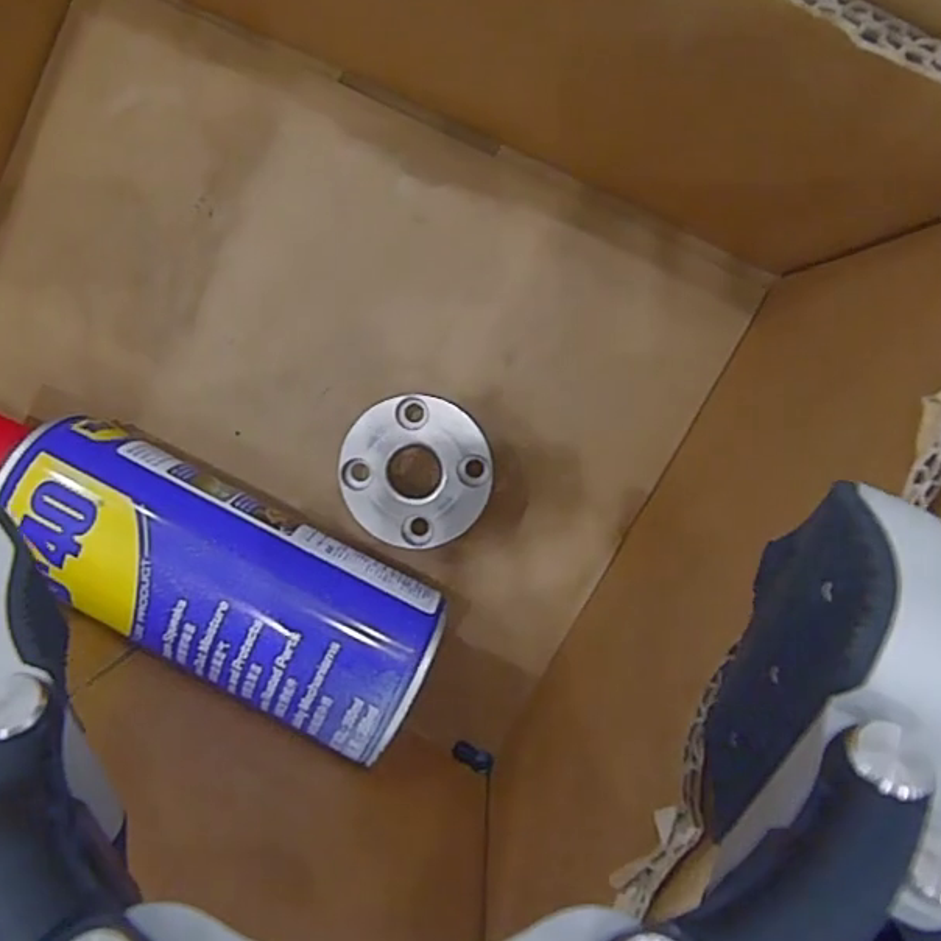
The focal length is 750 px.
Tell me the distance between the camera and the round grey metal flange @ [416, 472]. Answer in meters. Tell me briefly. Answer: Close to 0.268m.
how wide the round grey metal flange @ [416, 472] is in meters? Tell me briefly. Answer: Probably around 0.055m.
